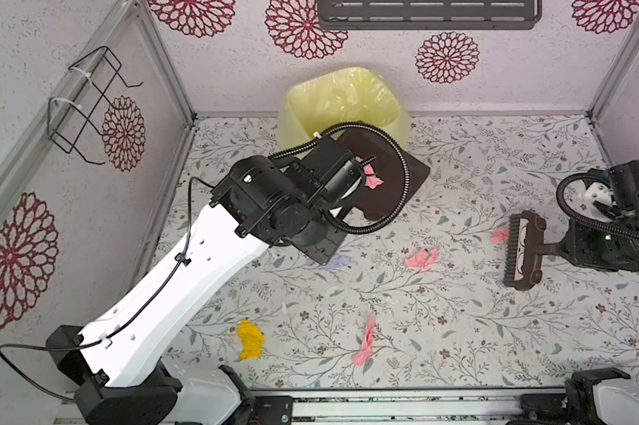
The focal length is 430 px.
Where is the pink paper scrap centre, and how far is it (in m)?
(425, 257), 0.946 m
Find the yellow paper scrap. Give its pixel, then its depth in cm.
(252, 339), 83.4 cm
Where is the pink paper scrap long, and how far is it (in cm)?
(361, 358), 81.4 cm
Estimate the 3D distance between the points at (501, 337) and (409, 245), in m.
0.266
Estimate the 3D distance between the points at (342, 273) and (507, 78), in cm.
69.8
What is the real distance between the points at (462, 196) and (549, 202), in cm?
21.1
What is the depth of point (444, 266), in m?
0.948
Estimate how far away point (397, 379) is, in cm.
80.4
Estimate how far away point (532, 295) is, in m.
0.908
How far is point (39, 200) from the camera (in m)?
0.726
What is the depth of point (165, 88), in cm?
115.7
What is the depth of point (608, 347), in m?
0.842
